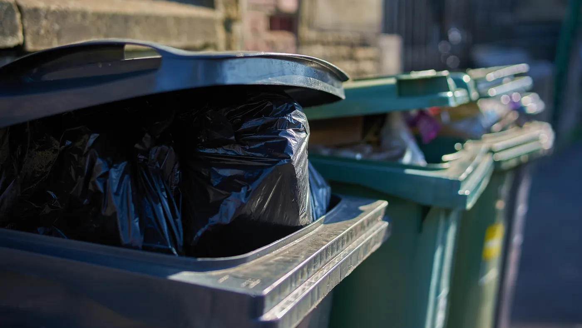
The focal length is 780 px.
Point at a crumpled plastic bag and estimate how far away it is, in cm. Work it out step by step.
Position in the image: (242, 173)
Edges: (225, 256), (259, 94)
Span in pixels = sqrt((259 - 225)^2 + (256 - 94)^2) = 166 px
Actual span ≈ 34.5 cm
Distance = focal length * actual span / span in pixels = 780 * 34.5 / 166 = 162.1 cm
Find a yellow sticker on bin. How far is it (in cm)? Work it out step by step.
Position in the image: (493, 241)
Edges: (488, 259), (498, 223)
Span in pixels = sqrt((498 - 488)^2 + (259 - 223)^2) = 37 px
Actual span ≈ 12.1 cm
Distance = focal length * actual span / span in pixels = 780 * 12.1 / 37 = 255.1 cm
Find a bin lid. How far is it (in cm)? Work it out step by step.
Position in the image: (393, 95)
Edges: (305, 111), (464, 89)
Span in pixels = sqrt((464 - 305)^2 + (111 - 89)^2) = 161 px
Actual span ≈ 43.8 cm
Distance = focal length * actual span / span in pixels = 780 * 43.8 / 161 = 212.2 cm
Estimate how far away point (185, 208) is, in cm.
164.4
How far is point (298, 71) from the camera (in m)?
1.612
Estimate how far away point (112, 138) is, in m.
1.624
